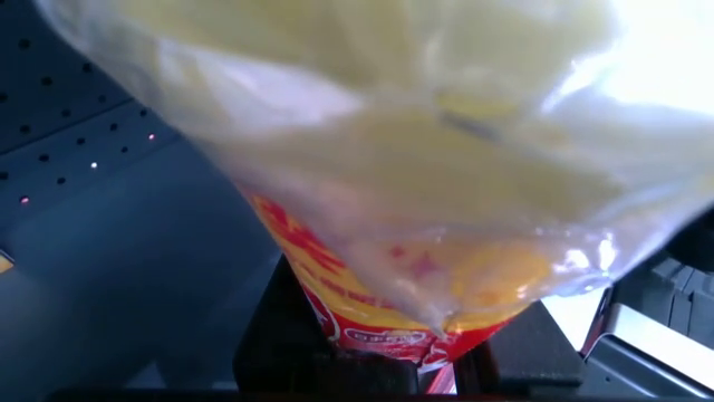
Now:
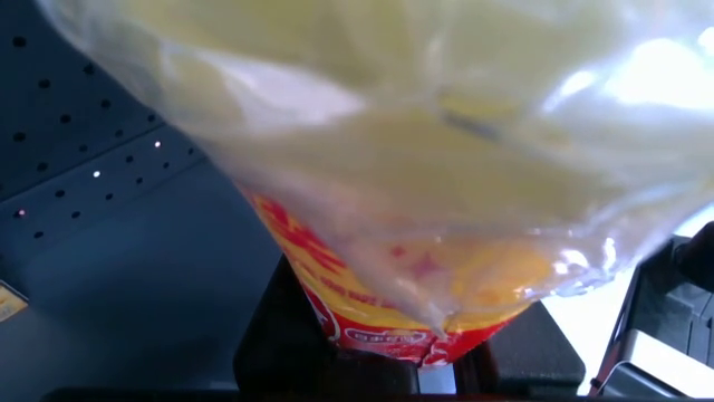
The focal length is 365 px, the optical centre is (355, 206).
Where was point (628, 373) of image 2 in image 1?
[612, 345]
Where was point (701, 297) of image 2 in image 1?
[683, 271]
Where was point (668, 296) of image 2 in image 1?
[653, 271]
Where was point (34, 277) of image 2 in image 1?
[19, 241]
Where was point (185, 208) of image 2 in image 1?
[172, 178]
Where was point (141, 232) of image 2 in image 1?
[127, 201]
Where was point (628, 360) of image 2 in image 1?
[612, 332]
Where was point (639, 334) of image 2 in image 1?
[623, 308]
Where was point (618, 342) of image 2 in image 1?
[602, 315]
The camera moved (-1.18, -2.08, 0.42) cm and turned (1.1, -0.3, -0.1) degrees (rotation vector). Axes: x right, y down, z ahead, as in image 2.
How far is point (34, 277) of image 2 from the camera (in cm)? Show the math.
In image 1: (19, 241)
Lens distortion: small
Corrected for the turn = (19, 241) rotated by (-1.1, 0.3, 0.1) degrees = (22, 247)
Parallax in y = 247 − 277 = -30 px
Pixels from centre = 247 − 206 = 41 px
Depth = (focal length × move down − pixels from centre × move ahead) / parallax = (365 × (-2.08) − 41 × 0.42) / (-30) = (-759.2 − 17.22) / (-30) = -776.42 / (-30) = 25.9 cm
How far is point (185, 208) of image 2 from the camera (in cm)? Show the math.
In image 1: (172, 178)
Lens distortion: small
Corrected for the turn = (172, 178) rotated by (-1.1, 0.3, 0.1) degrees = (175, 185)
Parallax in y = 185 − 208 = -23 px
Pixels from centre = 185 − 206 = -21 px
Depth = (focal length × move down − pixels from centre × move ahead) / parallax = (365 × (-2.08) − (-21) × 0.42) / (-23) = (-759.2 − (-8.82)) / (-23) = -750.38 / (-23) = 32.6 cm
